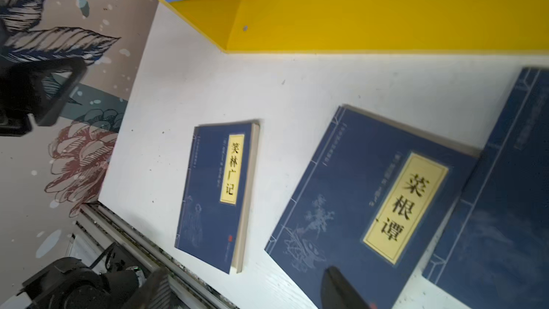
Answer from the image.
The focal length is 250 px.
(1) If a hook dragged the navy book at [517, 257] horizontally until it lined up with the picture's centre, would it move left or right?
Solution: Left
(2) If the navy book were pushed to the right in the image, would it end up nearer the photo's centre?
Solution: No
